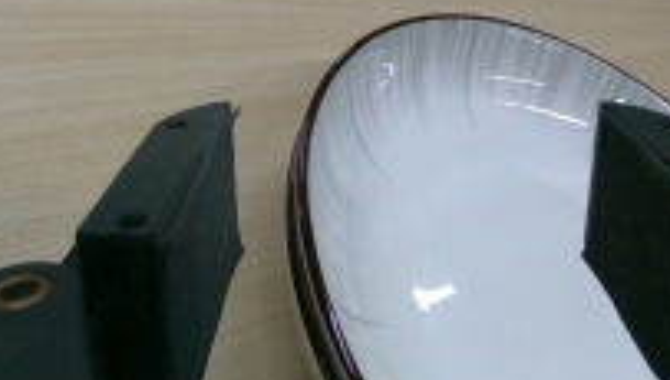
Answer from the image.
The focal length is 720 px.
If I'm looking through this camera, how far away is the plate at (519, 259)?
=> 21.5 cm.
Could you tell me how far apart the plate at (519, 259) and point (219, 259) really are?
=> 13.9 cm.
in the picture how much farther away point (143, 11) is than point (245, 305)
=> 4.5 cm.
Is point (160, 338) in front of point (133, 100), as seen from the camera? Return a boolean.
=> True
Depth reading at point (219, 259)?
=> 9.4 cm.
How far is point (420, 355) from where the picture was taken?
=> 17.9 cm.
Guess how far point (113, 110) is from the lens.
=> 19.0 cm.
